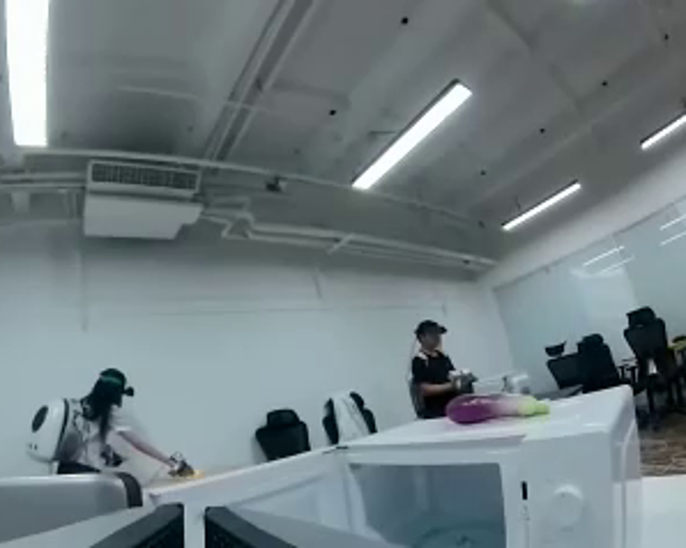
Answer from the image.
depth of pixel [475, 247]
It's 643.0 cm away.
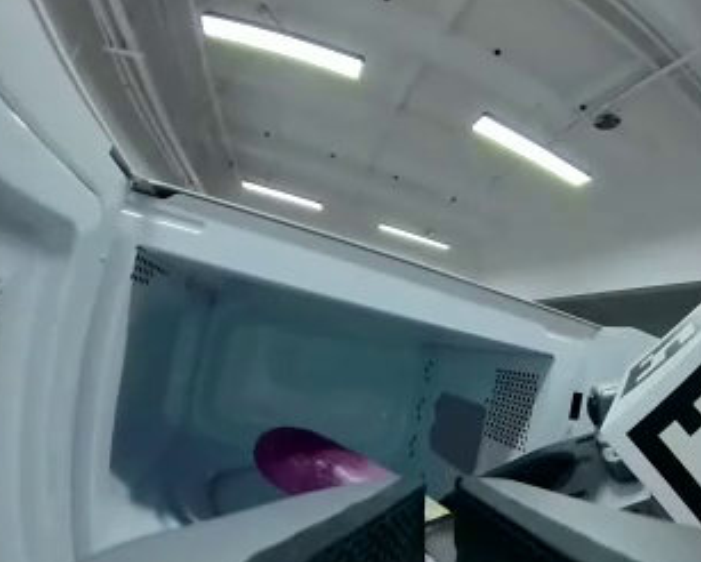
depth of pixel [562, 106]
It's 282.5 cm away.
